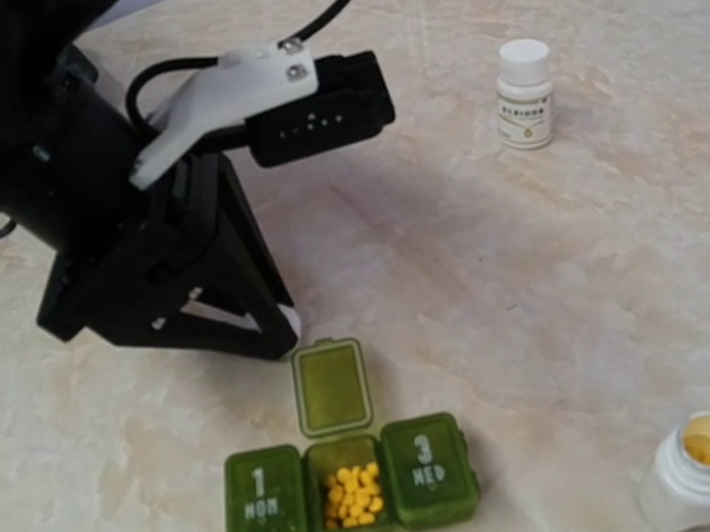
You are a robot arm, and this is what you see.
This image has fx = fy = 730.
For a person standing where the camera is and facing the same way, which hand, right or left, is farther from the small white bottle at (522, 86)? left
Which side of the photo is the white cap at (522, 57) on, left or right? right
